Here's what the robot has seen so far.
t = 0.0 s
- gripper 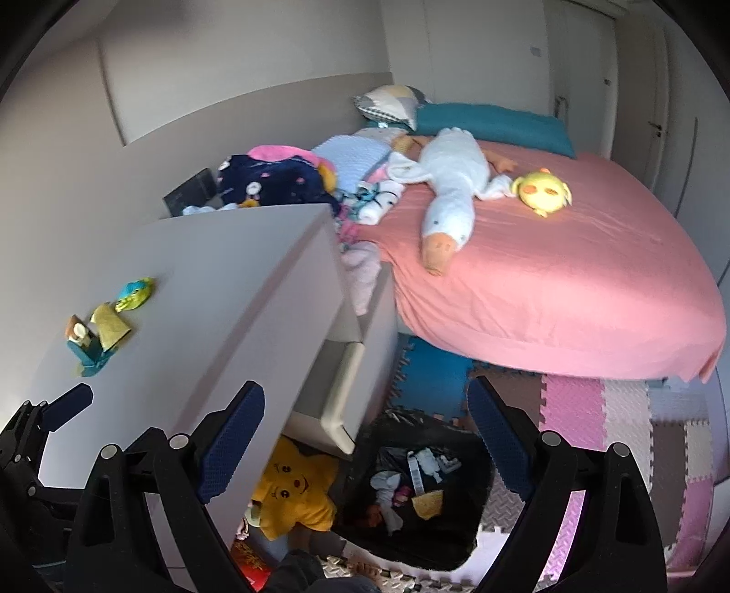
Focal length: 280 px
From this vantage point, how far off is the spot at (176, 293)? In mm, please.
The camera is 289 millimetres from the spot at (176, 293).
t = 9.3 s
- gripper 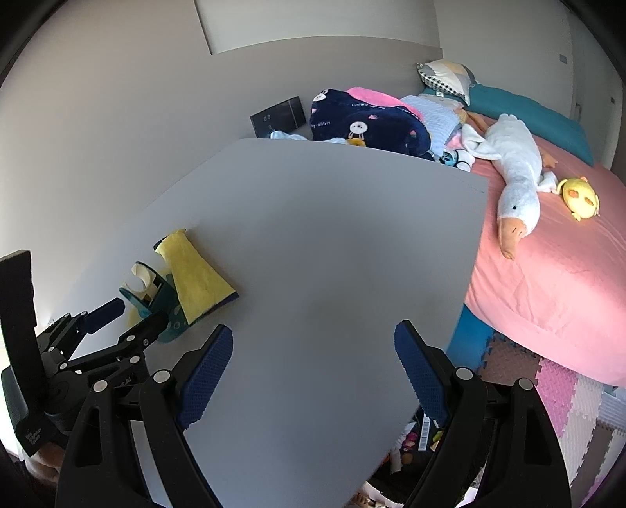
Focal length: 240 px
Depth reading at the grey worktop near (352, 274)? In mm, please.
It's roughly 183 millimetres from the lens.
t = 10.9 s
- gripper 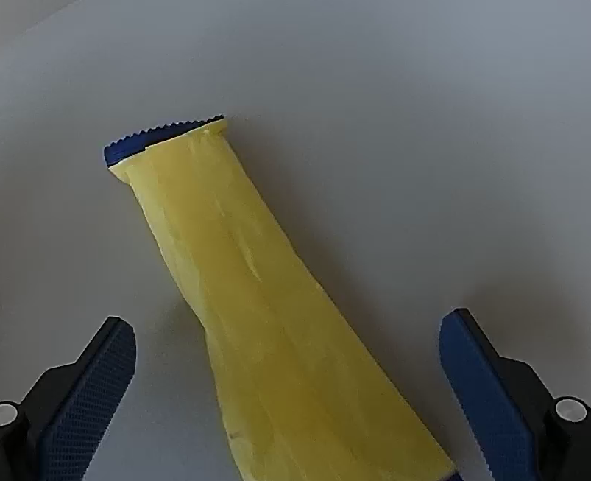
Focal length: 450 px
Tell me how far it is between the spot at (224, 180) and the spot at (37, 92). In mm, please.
~143 millimetres
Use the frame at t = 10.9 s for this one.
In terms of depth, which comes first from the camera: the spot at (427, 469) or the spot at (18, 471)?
Should be the spot at (18, 471).
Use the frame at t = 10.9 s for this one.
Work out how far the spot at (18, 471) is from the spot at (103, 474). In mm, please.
Just about 53 millimetres.
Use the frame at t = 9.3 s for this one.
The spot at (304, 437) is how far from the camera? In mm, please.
Close to 115 millimetres.
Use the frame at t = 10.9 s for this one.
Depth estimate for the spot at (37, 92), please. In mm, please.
The depth is 200 millimetres.
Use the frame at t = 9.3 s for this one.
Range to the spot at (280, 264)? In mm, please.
It's about 203 millimetres away.
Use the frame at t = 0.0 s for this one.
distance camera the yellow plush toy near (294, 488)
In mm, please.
663 millimetres, roughly.
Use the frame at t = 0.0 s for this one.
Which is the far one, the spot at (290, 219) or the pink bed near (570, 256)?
It's the pink bed near (570, 256).
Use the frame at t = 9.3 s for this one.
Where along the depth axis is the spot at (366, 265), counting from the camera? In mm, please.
Somewhere near 186 millimetres.
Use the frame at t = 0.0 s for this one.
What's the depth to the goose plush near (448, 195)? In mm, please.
Its depth is about 723 millimetres.
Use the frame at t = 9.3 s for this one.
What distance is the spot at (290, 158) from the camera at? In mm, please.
About 336 millimetres from the camera.
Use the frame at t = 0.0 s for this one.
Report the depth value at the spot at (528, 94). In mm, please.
Approximately 1715 millimetres.
